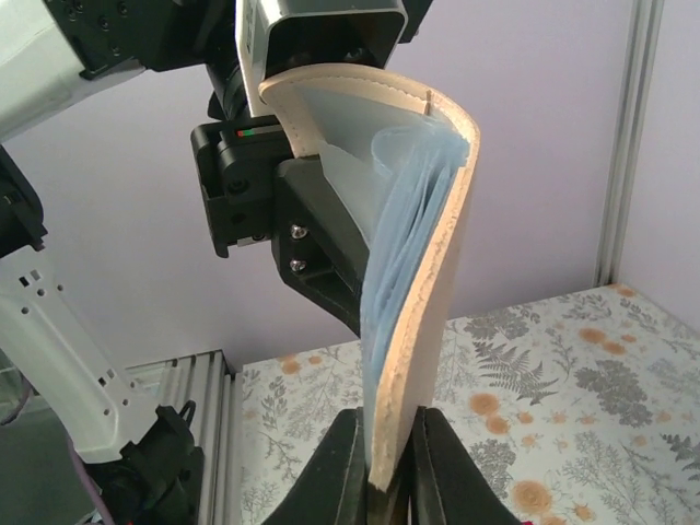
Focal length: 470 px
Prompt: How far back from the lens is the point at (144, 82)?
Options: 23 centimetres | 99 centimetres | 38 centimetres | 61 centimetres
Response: 61 centimetres

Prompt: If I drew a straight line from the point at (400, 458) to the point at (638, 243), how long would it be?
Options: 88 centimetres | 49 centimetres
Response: 88 centimetres

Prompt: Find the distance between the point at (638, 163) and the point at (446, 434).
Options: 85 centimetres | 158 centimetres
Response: 85 centimetres

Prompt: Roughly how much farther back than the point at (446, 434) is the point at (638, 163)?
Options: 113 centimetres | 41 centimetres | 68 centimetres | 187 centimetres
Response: 68 centimetres

